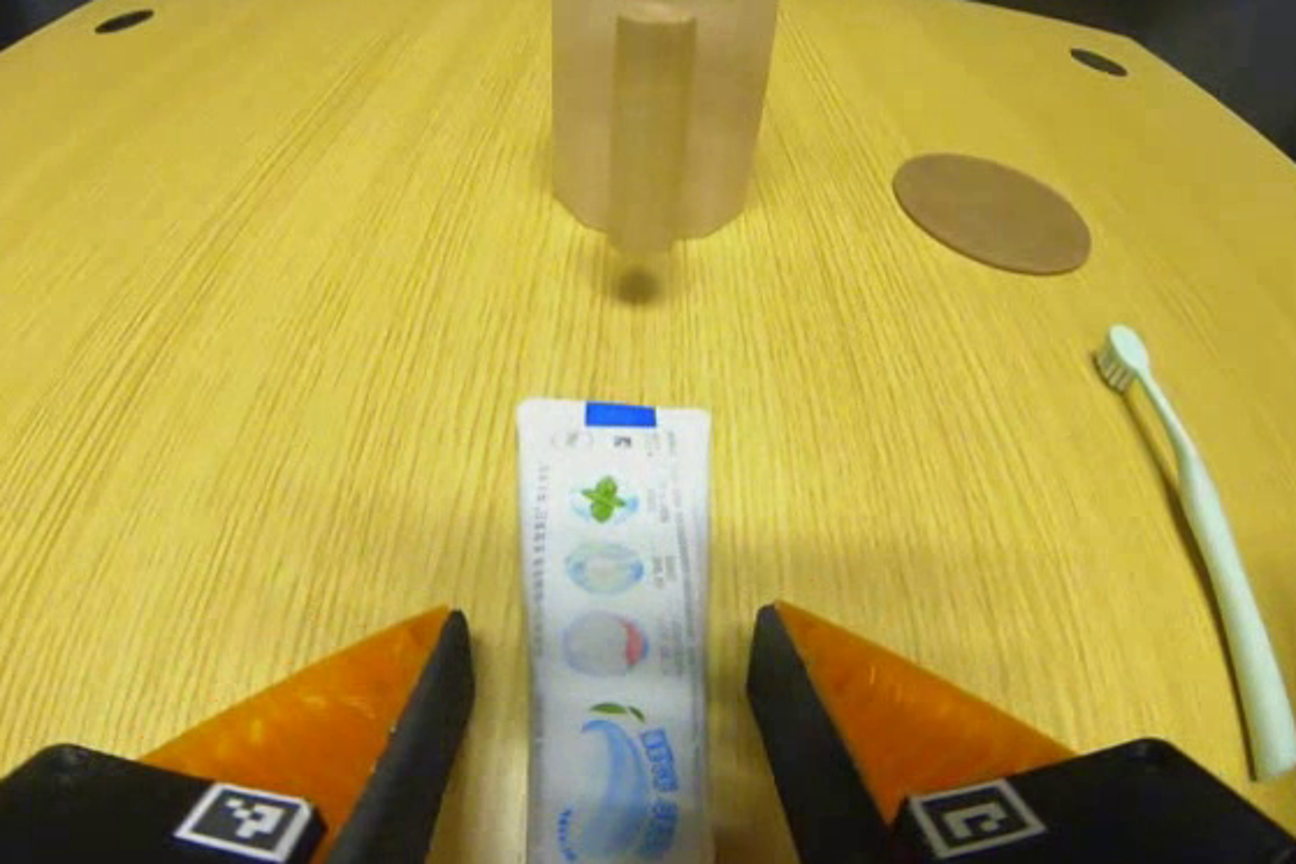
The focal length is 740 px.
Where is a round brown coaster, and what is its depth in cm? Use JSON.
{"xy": [970, 200], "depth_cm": 28.2}
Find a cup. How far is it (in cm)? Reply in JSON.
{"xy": [661, 84], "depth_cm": 19.3}
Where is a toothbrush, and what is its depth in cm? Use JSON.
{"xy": [1125, 362], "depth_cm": 19.9}
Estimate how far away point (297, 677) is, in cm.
10.8
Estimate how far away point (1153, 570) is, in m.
0.157
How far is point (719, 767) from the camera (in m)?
0.127
